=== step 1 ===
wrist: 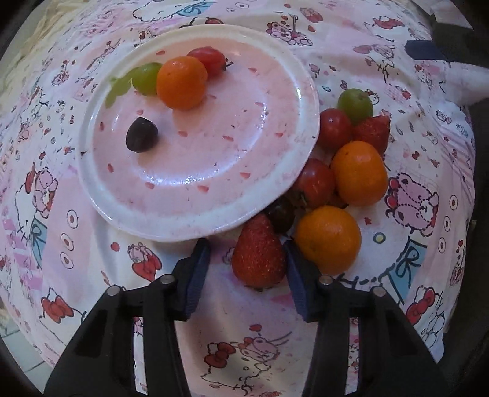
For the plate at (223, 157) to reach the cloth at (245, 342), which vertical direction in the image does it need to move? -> Down.
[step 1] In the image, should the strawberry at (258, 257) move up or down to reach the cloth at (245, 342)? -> Down.
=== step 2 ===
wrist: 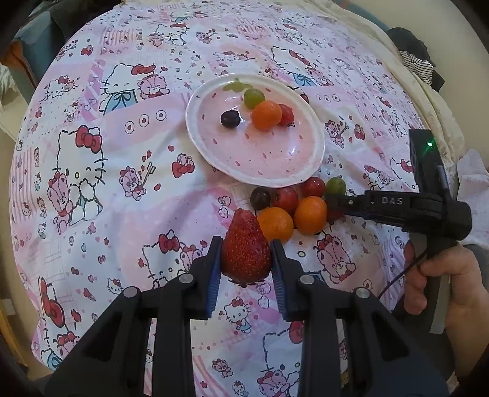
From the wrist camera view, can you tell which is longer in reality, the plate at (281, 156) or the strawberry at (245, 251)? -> The plate.
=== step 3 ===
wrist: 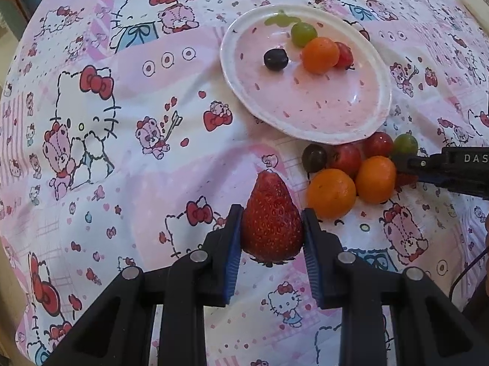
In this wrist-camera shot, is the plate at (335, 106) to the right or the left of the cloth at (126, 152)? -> Right.
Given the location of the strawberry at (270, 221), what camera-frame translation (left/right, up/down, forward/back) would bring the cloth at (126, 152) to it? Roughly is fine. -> Right by 5 inches; down by 1 inch; back by 3 inches.
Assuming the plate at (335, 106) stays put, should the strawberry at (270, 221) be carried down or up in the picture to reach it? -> Up.
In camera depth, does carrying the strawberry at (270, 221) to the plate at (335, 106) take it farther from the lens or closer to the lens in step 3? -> Farther.
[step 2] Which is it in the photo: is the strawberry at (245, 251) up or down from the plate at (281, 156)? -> Down.
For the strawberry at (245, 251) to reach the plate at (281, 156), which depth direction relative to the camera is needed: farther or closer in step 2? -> Farther.
